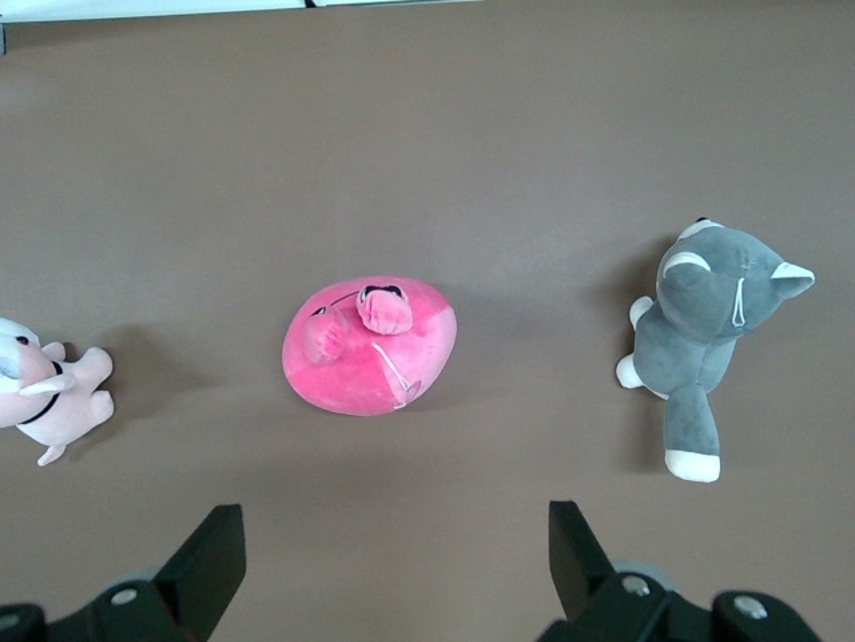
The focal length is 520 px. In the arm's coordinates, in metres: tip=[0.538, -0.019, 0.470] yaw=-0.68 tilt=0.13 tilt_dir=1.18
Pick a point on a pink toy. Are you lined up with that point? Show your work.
Pink toy: pixel (369, 341)
Where the gripper would land: (431, 381)
Error right in the image ≈ -0.056 m
Error up in the image ≈ 0.046 m
Image right, in the arm's axes = (cos(yaw), sin(yaw)) = (cos(-0.68), sin(-0.68)) = (0.778, -0.629)
Image up, in the arm's axes = (-sin(yaw), cos(yaw)) = (0.629, 0.778)
Move = error right × image right + error up × image up = -0.056 × (0.778, -0.629) + 0.046 × (0.629, 0.778) = (-0.015, 0.071) m
Target = tip + move = (0.538, -0.019) + (-0.015, 0.071) = (0.523, 0.052) m
Length of the move = √((-0.015)² + 0.071²) = 0.073 m
Lined up (within 0.02 m)? 0.073 ≥ 0.02, so no
